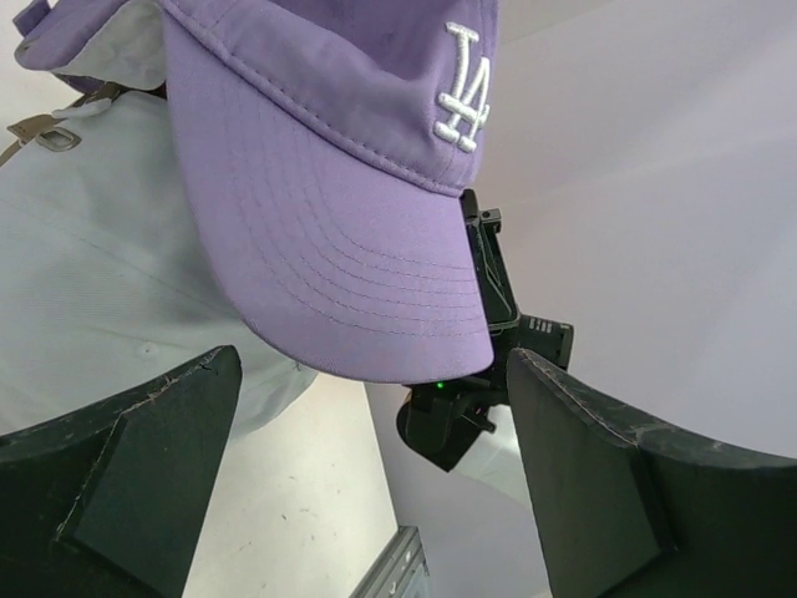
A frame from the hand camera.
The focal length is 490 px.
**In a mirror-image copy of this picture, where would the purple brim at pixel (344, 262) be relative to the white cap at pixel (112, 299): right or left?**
left

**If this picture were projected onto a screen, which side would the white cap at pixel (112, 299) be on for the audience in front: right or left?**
left

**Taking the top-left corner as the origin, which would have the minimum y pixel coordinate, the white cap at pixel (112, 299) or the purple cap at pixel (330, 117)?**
the purple cap

